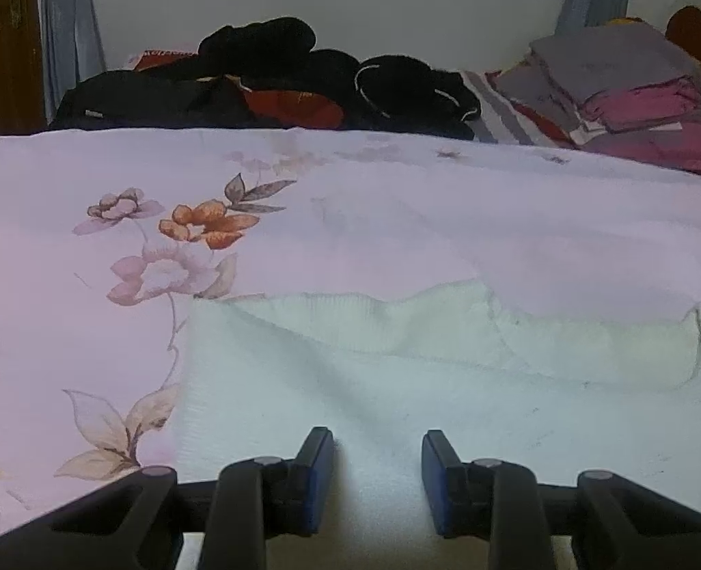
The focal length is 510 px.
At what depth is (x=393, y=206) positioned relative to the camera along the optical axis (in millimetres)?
320

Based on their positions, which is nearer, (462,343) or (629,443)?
(629,443)

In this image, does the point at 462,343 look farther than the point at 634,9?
No

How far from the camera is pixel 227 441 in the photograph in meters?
0.17

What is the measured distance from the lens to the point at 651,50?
1216mm

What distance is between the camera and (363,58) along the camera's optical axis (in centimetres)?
167.9

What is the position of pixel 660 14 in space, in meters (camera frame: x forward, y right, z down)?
(1.502, 1.174, -1.084)

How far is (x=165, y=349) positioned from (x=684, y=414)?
0.798ft

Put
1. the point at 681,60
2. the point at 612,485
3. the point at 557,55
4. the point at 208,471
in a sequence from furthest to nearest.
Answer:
the point at 557,55, the point at 681,60, the point at 208,471, the point at 612,485

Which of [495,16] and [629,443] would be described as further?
[495,16]

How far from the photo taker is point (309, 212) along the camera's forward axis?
12.17 inches

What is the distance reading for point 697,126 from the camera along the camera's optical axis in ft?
3.58

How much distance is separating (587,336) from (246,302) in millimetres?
172

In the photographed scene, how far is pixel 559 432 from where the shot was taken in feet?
0.63

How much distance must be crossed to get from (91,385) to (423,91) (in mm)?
1049

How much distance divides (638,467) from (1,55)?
2.23 m

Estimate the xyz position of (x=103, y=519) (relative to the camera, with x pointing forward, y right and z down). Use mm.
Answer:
(79, -46, 42)

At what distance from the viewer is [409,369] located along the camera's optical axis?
21.3 centimetres

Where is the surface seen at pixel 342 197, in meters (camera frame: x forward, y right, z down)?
(0.326, -0.005, -0.057)

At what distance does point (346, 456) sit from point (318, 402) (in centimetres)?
3.2

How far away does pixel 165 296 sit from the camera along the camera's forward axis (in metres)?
0.24

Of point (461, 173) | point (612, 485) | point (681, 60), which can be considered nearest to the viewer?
point (612, 485)

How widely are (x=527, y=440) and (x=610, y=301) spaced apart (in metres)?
0.12
